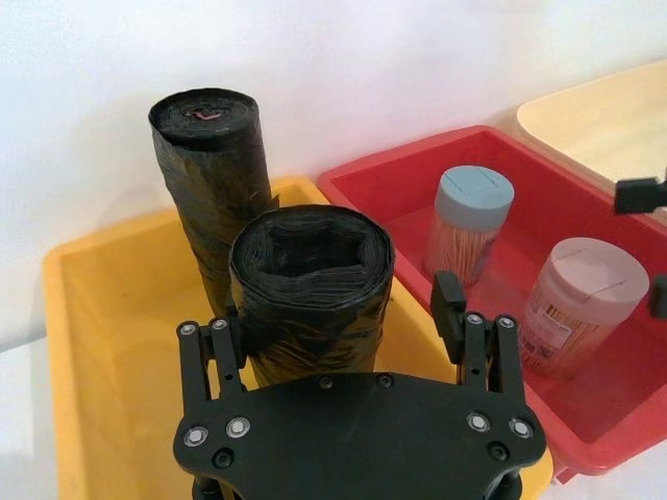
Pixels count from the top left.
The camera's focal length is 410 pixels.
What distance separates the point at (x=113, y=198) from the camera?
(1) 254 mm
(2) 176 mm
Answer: 1
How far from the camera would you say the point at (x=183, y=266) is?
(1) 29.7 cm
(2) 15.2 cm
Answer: 1
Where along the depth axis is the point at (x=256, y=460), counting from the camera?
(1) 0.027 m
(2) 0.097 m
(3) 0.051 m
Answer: 2
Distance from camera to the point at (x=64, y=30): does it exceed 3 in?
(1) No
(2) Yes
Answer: 2
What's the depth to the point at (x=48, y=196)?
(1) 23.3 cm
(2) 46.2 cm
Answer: 1
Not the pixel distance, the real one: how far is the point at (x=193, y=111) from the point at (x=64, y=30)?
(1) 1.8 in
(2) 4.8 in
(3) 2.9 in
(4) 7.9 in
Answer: 3
